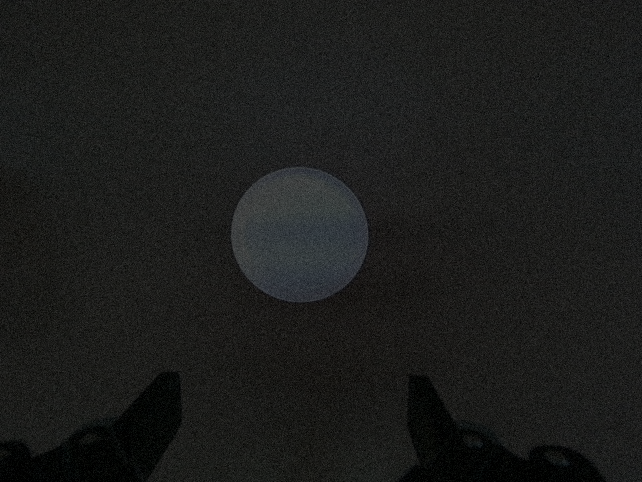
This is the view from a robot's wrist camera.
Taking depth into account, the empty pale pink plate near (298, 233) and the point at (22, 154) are thirty-nine centimetres apart.
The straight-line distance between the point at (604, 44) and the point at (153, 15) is fifty-seven centimetres.
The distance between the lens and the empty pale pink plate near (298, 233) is fifty-three centimetres.
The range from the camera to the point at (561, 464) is nine centimetres.
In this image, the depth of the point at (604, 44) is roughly forty-eight centimetres.
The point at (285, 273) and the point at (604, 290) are forty-five centimetres apart.
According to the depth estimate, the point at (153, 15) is forty-nine centimetres from the camera.
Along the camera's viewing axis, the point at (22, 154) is fifty-two centimetres out.
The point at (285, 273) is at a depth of fifty-four centimetres.
